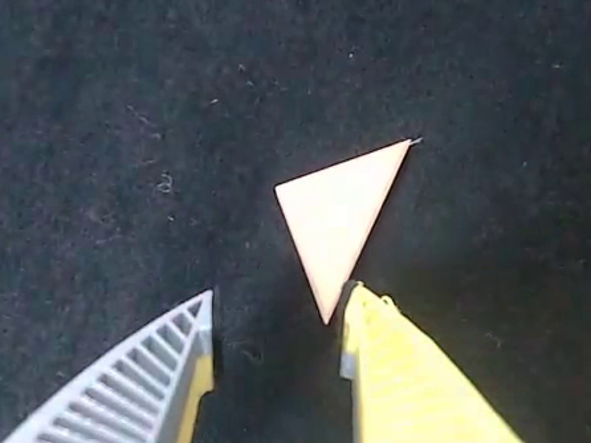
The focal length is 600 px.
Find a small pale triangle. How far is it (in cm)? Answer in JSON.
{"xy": [338, 215], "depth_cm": 15.4}
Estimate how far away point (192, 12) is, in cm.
15.8
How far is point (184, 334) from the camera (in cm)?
11.7
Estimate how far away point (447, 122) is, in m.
0.156
